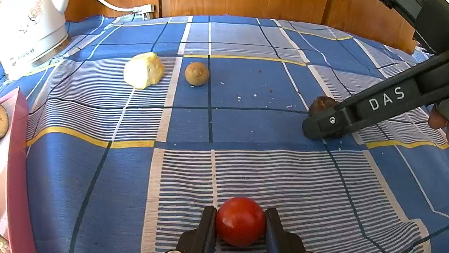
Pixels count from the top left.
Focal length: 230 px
> the move from the blue checked cloth located at column 258, row 89 to the small brown fruit located at column 197, row 74 in camera left/right, up/down, forward/back?
[a] left 0.060m, up 0.011m, back 0.018m
[b] right 0.060m, up 0.011m, back 0.018m
a
> Would getting the blue checked cloth located at column 258, row 89 to the small red round fruit located at column 240, row 221 involve moving it closer to the camera or farther from the camera?
[a] closer
[b] farther
a
> Against the small red round fruit located at column 240, row 221, is the small brown fruit located at column 197, row 74 down or up in the picture?
[a] down
[b] up
b
> Is the small red round fruit located at column 240, row 221 wider than a width of 0.01m?
[a] Yes
[b] No
a
